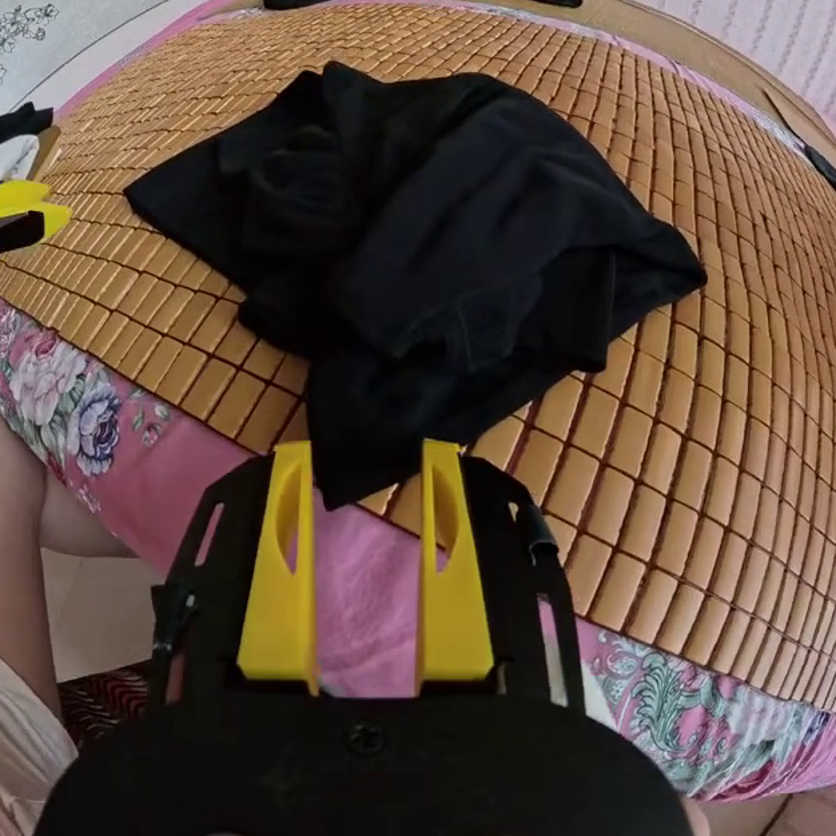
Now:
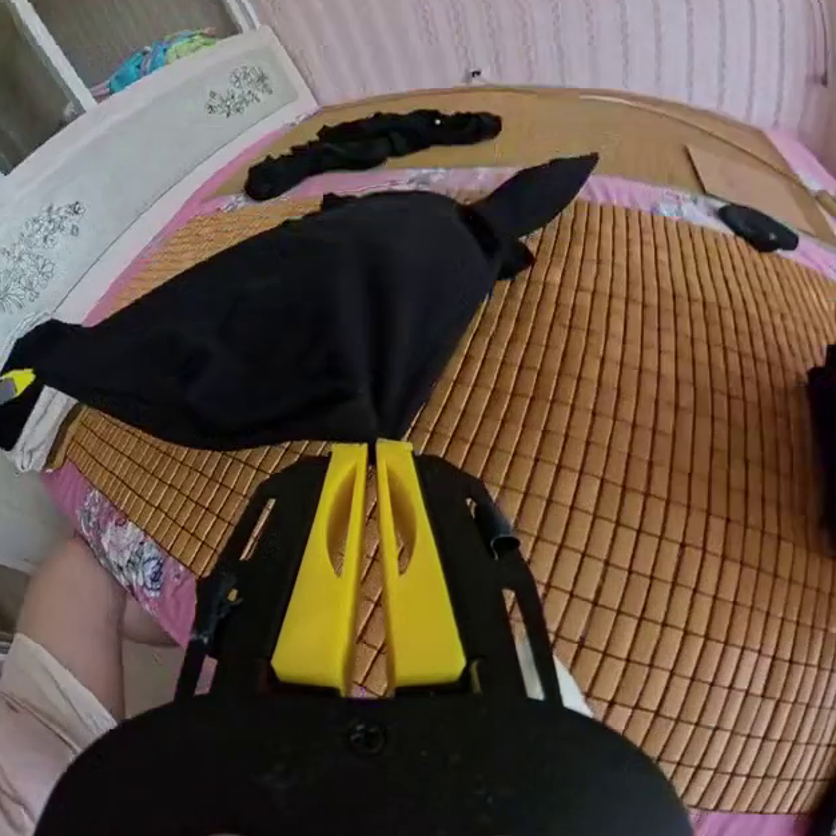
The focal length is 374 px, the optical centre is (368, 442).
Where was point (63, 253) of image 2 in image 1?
[21, 58]
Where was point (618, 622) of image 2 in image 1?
out of view
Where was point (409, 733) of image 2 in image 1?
on the gripper
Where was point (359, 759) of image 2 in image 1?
on the gripper
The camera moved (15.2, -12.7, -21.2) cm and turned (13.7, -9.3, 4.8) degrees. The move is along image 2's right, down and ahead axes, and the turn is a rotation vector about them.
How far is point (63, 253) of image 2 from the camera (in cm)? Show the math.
Match in image 1: (21, 58)
Lens distortion: too large to triangulate
Depth by eye ≈ 87.0 cm
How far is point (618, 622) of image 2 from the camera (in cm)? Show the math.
Match in image 1: out of view, so can't triangulate
Depth by eye ≈ 27.8 cm
